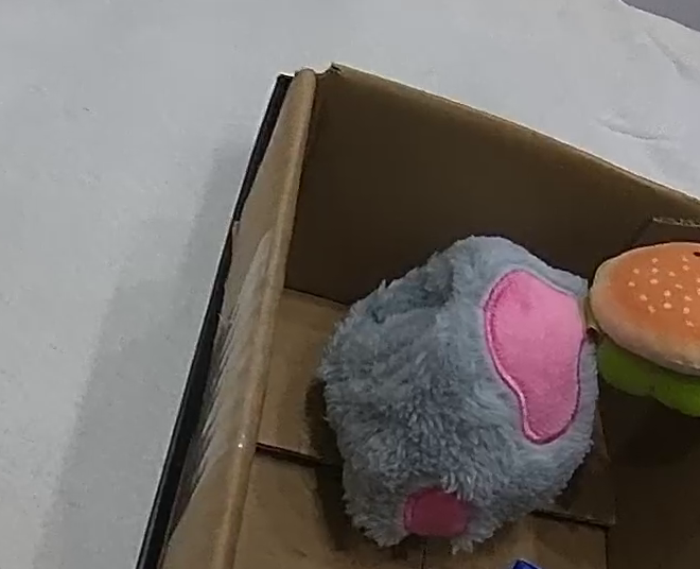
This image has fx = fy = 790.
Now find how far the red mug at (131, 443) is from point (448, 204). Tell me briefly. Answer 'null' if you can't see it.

null

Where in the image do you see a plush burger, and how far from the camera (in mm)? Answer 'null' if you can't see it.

(687, 331), 203 mm

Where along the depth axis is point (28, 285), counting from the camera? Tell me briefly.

Its depth is about 283 mm.

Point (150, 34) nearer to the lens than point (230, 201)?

No

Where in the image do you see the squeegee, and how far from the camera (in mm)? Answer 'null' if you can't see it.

null

